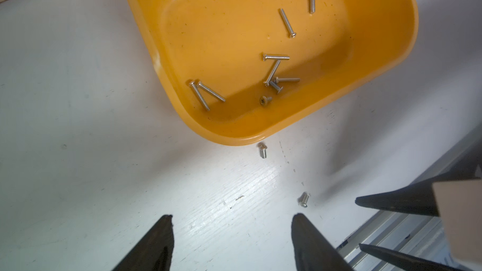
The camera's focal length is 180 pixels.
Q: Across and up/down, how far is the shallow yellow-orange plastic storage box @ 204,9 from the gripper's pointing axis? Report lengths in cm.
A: Left 3.2 cm, then up 10.1 cm.
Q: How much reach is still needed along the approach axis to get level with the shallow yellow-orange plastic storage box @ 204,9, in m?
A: Roughly 0.155 m.
